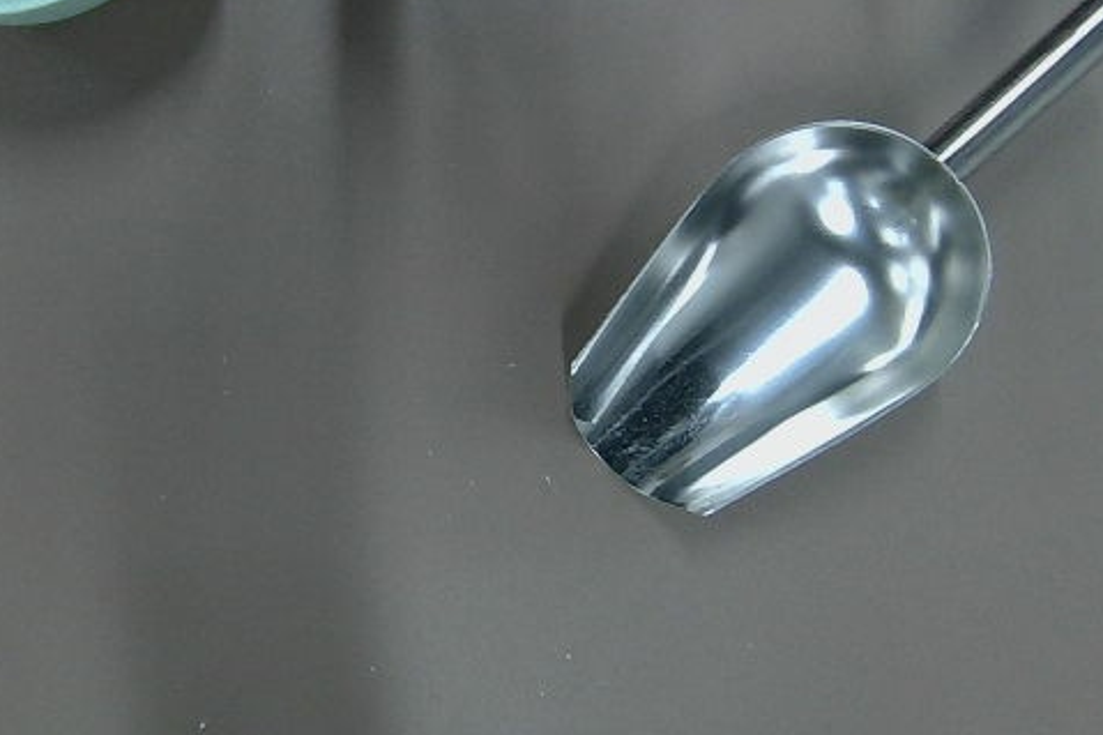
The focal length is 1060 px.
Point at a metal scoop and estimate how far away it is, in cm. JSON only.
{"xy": [818, 289], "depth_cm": 36.6}
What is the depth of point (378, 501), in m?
0.386
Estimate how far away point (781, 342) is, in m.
0.367
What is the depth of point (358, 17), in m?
0.400
